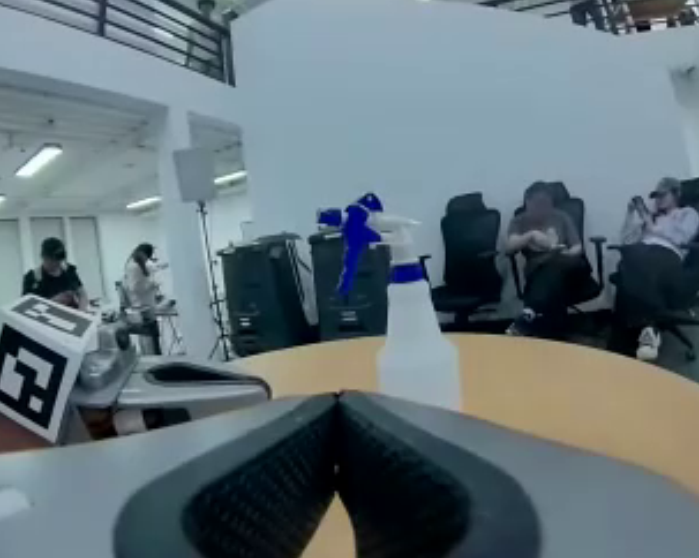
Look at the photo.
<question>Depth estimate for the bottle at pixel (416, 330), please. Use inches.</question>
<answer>approximately 11.0 in</answer>
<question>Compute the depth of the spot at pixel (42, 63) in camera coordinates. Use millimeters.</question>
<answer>approximately 1462 mm</answer>
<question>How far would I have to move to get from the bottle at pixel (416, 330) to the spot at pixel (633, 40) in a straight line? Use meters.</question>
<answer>approximately 3.027 m</answer>
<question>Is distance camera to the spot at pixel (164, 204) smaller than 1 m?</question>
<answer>nope</answer>
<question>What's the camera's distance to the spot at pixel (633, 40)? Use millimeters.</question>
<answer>approximately 1742 mm</answer>
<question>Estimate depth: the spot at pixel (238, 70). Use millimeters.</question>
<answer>approximately 2803 mm</answer>
